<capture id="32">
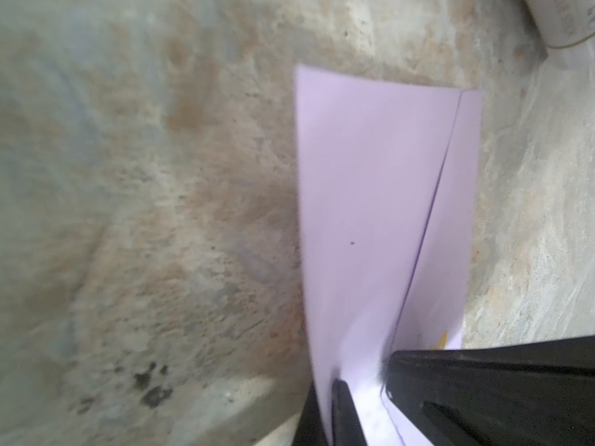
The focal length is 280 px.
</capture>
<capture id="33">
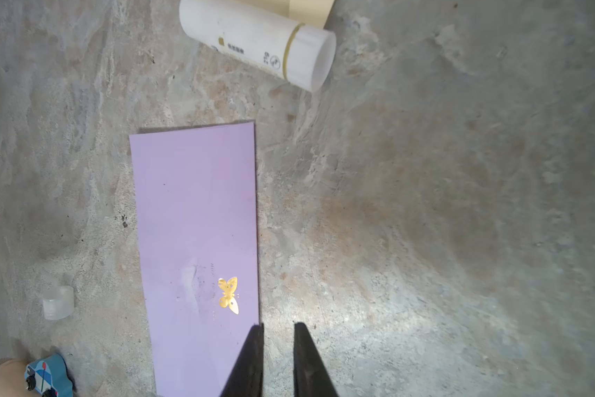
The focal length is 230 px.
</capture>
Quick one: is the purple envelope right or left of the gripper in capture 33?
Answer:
left
